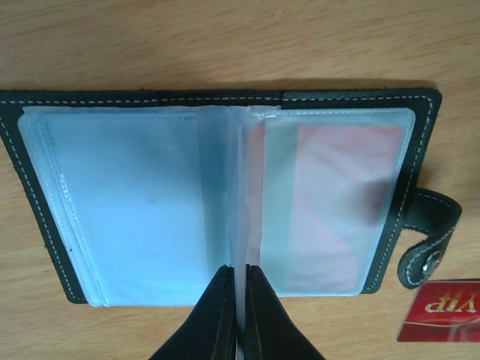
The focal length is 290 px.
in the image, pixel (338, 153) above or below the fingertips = above
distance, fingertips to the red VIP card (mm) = 148
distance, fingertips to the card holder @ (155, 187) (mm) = 49
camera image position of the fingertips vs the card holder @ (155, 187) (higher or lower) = lower
